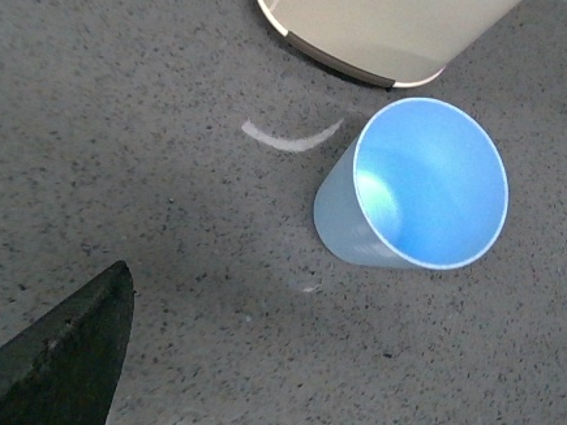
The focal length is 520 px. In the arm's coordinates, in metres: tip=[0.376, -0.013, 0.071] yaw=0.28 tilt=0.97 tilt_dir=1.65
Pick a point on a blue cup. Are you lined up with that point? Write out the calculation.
Blue cup: pixel (412, 197)
Going straight down, the gripper lands at: (211, 363)
Error right in the image ≈ 0.102 m
Error up in the image ≈ 0.090 m
Image right, in the arm's axes = (cos(yaw), sin(yaw)) = (cos(0.28), sin(0.28)) = (0.961, 0.276)
Image up, in the arm's axes = (-sin(yaw), cos(yaw)) = (-0.276, 0.961)
Move = error right × image right + error up × image up = 0.102 × (0.961, 0.276) + 0.090 × (-0.276, 0.961) = (0.073, 0.115) m
Goal = tip + move = (0.376, -0.013) + (0.073, 0.115) = (0.449, 0.102) m
Length of the move = √(0.073² + 0.115²) = 0.136 m
Lined up (within 0.02 m)? 0.136 ≥ 0.02, so no
